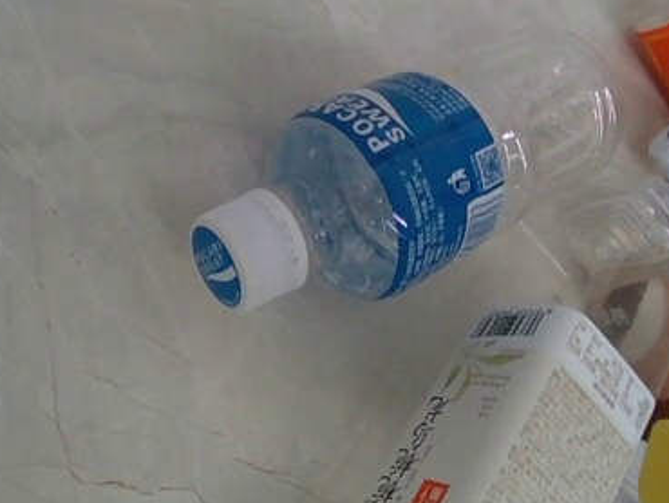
Along the viewing direction, how far away is the spot at (366, 371)? Give it in centimeters. Roughly is fine. Answer: Maybe 25 centimeters.
Let me know the depth of the spot at (118, 201). Give it in centimeters. Roughly is fine. Answer: I'd say 22 centimeters.
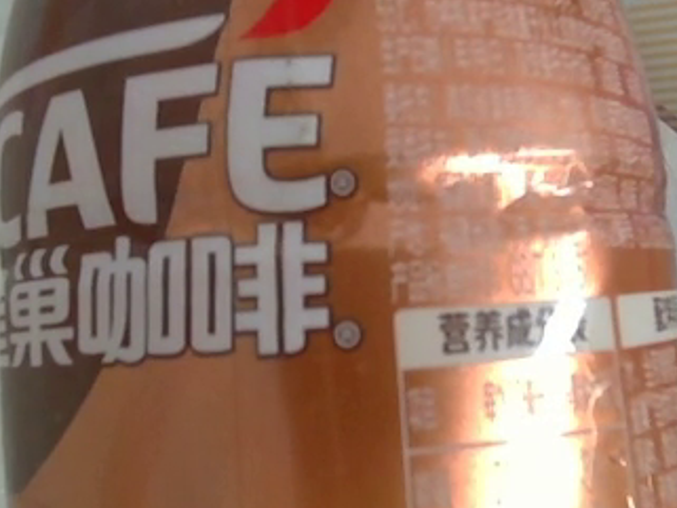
Along the viewing direction, how far away is the spot at (471, 235)? Give it in centimeters. Roughly is fine. Answer: Maybe 6 centimeters.
Let me know the depth of the spot at (93, 9). Give it in centimeters. Roughly is fine. Answer: I'd say 6 centimeters.
